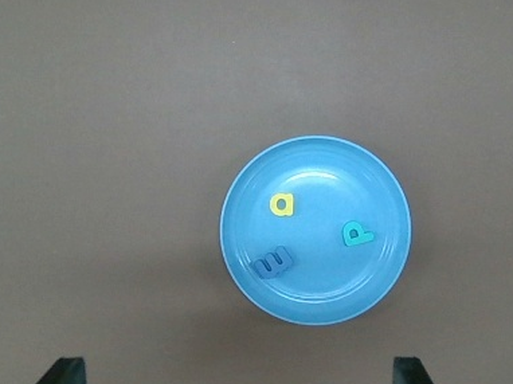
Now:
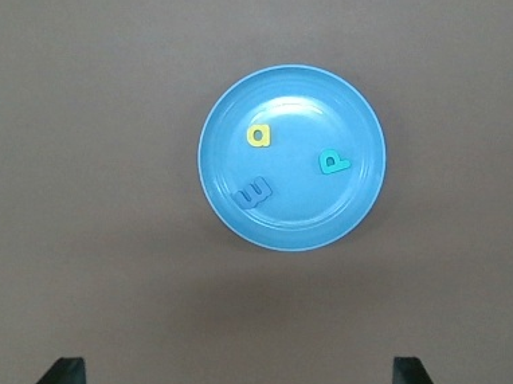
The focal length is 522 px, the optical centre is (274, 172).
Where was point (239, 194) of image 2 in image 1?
[259, 262]
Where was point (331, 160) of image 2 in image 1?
[354, 232]
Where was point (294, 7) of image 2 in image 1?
[323, 78]
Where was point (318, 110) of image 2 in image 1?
[344, 181]
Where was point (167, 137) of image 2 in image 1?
[188, 202]
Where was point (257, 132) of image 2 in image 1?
[280, 201]
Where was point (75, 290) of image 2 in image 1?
[84, 356]
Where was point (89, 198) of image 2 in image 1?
[105, 261]
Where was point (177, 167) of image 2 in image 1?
[197, 233]
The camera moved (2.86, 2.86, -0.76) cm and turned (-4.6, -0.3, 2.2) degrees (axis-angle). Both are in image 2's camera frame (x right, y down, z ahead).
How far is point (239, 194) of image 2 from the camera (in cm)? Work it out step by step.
Match in image 1: (259, 262)
Lens distortion: small
Corrected for the turn = (259, 262) rotated by (4.6, 0.3, -2.2) degrees = (265, 220)
Disparity in x = 265 - 239 = 26 px
Pixels from centre = 265 - 274 = -9 px
Depth = (focal length · move right - pixels from centre · move ahead) / disparity = (522 · 2.86 - (-9) · (-0.76)) / 26 = (1492.92 - 6.84) / 26 = 1486.08 / 26 = 57.2 cm
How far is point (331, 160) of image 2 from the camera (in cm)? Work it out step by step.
Match in image 1: (354, 232)
Lens distortion: small
Corrected for the turn = (354, 232) rotated by (4.6, 0.3, -2.2) degrees = (358, 187)
Disparity in x = 358 - 331 = 27 px
Pixels from centre = 358 - 274 = 84 px
Depth = (focal length · move right - pixels from centre · move ahead) / disparity = (522 · 2.86 - 84 · (-0.76)) / 27 = (1492.92 - (-63.84)) / 27 = 1556.76 / 27 = 57.7 cm
